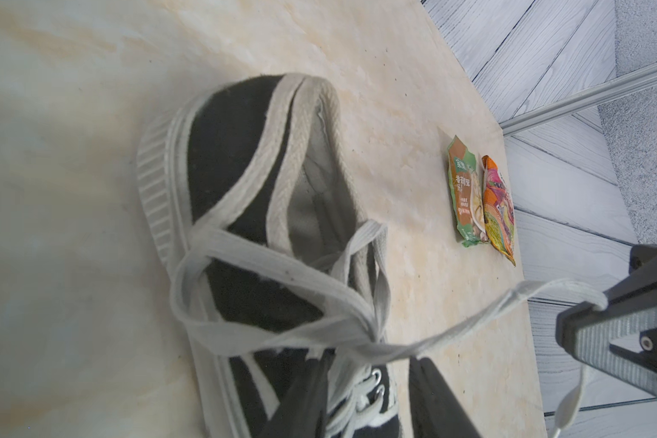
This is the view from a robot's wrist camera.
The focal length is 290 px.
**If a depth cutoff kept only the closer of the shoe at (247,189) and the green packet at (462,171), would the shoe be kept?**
yes

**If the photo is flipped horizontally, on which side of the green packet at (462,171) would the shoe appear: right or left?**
right

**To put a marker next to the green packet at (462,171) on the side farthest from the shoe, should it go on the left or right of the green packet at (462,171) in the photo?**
right

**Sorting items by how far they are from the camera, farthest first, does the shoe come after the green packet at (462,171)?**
yes

